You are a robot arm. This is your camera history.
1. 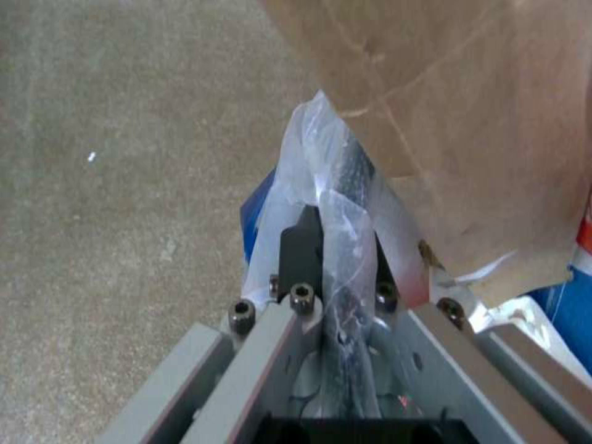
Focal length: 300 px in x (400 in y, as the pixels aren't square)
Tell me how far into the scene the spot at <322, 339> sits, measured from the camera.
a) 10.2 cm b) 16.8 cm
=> a) 10.2 cm
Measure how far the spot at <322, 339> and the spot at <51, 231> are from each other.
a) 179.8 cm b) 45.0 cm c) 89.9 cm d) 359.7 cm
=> b) 45.0 cm
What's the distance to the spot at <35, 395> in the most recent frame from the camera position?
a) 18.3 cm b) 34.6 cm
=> b) 34.6 cm
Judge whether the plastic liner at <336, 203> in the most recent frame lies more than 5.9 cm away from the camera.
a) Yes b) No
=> a) Yes
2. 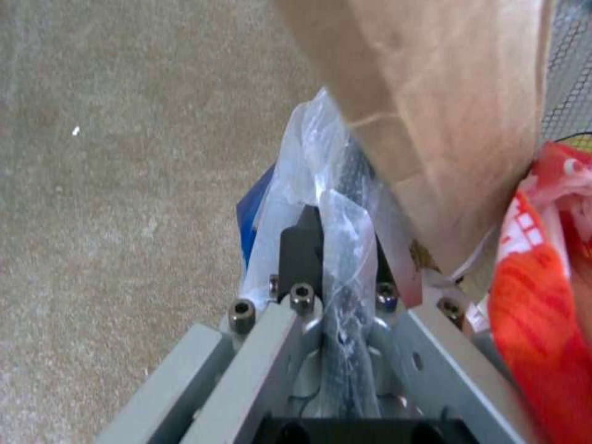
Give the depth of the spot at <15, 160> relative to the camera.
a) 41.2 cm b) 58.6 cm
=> a) 41.2 cm
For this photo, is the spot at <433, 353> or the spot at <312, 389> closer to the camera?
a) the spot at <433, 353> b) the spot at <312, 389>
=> a) the spot at <433, 353>
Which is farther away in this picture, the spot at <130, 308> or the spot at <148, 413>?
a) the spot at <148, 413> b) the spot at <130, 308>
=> b) the spot at <130, 308>
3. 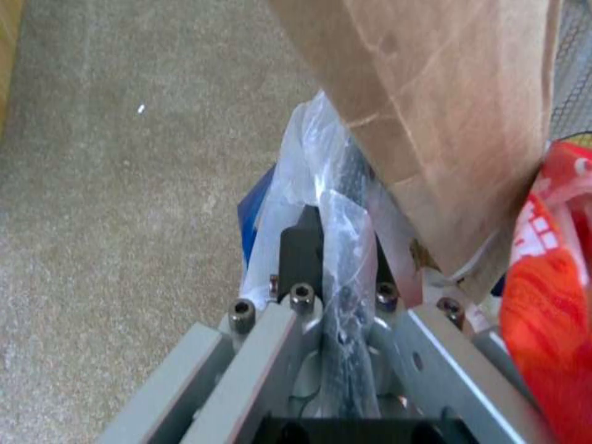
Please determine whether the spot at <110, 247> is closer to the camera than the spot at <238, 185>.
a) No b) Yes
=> b) Yes
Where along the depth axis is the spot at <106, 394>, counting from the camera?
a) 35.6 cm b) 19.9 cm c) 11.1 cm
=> a) 35.6 cm
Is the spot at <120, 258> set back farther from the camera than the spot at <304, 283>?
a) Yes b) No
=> a) Yes
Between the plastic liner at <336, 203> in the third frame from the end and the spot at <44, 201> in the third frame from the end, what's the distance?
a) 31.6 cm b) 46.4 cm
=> b) 46.4 cm
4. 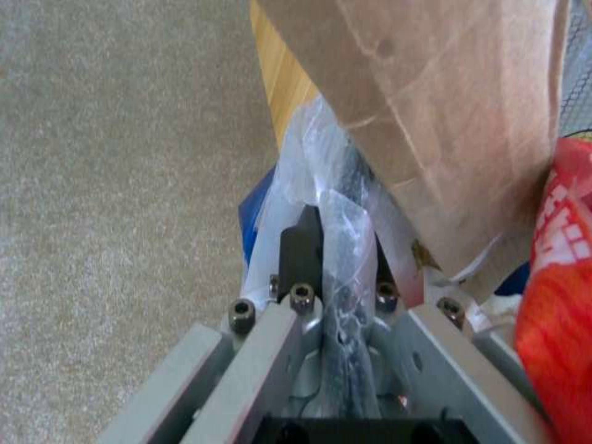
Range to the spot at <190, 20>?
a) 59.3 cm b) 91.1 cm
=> a) 59.3 cm
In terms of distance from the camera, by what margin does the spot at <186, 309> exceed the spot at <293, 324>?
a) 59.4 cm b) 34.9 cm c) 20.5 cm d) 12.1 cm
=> b) 34.9 cm
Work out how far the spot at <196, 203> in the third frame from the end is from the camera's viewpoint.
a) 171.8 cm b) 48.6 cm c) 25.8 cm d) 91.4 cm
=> b) 48.6 cm
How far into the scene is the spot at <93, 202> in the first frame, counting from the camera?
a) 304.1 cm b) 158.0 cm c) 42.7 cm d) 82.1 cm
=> c) 42.7 cm
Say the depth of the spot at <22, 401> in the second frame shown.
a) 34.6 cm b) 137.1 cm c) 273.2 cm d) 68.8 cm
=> a) 34.6 cm
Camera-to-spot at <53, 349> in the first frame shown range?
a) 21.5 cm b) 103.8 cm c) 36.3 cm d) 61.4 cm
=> c) 36.3 cm
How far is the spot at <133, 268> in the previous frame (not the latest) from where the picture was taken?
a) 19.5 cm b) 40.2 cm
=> b) 40.2 cm
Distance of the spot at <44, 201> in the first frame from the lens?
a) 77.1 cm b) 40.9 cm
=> b) 40.9 cm
